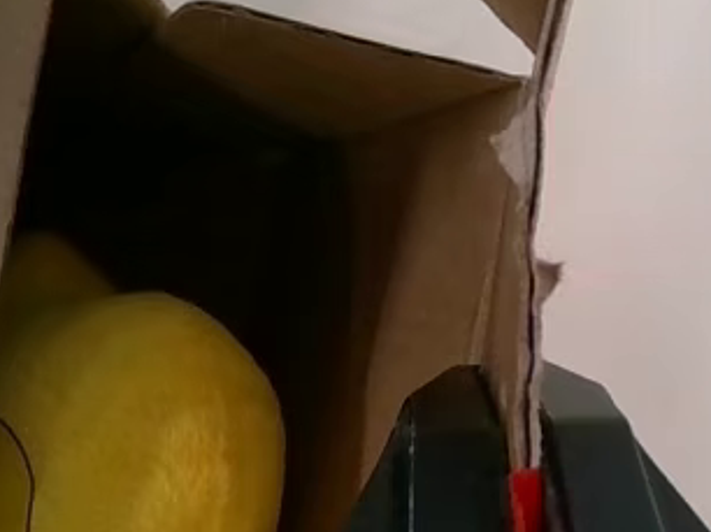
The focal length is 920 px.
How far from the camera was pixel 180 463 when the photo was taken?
11.8cm

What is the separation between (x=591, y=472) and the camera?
0.218 feet

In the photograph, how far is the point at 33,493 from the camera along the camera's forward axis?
11.5 cm

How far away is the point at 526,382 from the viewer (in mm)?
71

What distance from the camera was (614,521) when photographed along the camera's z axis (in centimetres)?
6.3

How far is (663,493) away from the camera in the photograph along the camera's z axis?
0.216 feet

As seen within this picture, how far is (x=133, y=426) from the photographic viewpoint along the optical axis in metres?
0.118

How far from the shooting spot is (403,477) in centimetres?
6.7

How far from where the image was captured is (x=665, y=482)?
6.7 cm
